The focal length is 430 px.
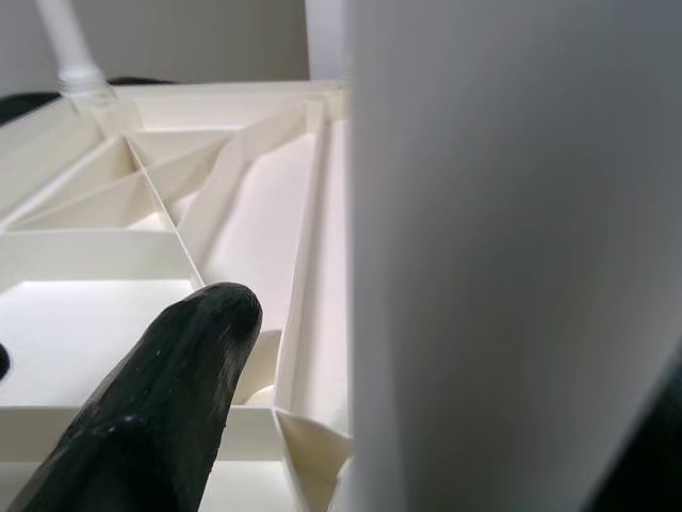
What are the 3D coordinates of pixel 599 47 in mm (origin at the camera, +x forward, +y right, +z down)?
(91, 55, -43)

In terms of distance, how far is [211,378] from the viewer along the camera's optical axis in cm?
7.1

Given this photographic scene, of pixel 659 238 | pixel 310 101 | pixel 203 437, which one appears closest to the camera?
pixel 203 437

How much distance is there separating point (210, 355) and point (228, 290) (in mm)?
42

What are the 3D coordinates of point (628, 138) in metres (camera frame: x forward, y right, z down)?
(0.089, 0.059, -0.023)

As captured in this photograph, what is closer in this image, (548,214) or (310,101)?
(548,214)

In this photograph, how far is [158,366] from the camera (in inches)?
2.48

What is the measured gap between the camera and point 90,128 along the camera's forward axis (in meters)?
0.400

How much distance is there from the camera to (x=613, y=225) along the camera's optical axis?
9.2cm

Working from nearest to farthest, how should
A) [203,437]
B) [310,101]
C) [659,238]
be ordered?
[203,437] → [659,238] → [310,101]

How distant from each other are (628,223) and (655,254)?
0.038 ft

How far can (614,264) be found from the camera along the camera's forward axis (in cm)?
9.3

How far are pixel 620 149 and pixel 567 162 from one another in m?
0.010

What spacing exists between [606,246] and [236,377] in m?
0.088

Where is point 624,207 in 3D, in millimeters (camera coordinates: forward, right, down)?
(91, 60, -9)

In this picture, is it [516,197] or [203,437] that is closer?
[203,437]

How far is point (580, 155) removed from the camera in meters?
0.095

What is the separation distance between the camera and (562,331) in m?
0.098

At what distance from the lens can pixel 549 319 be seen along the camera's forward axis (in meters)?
0.098

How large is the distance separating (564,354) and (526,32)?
76 millimetres

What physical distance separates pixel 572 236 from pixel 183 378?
0.277ft

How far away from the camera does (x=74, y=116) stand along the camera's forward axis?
406 millimetres

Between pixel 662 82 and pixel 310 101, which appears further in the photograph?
pixel 310 101
